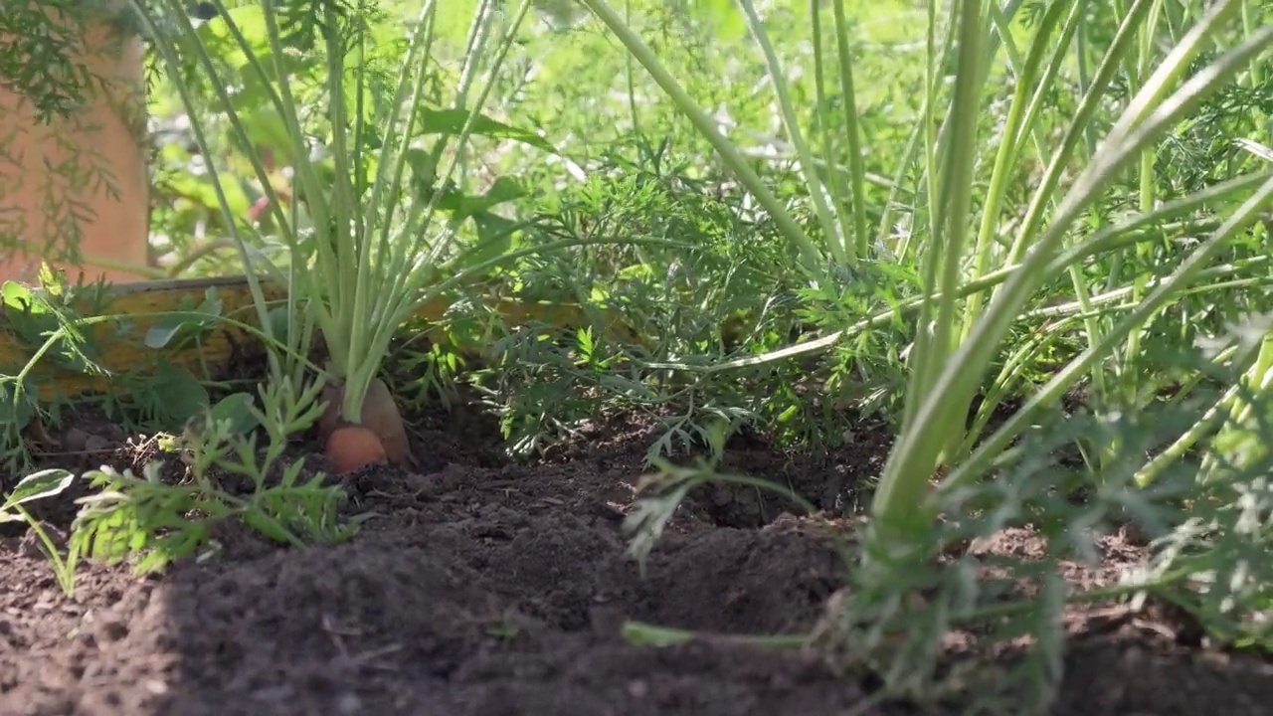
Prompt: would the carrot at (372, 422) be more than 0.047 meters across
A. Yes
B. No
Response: B. No

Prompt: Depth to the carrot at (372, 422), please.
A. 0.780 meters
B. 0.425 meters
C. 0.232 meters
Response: A. 0.780 meters

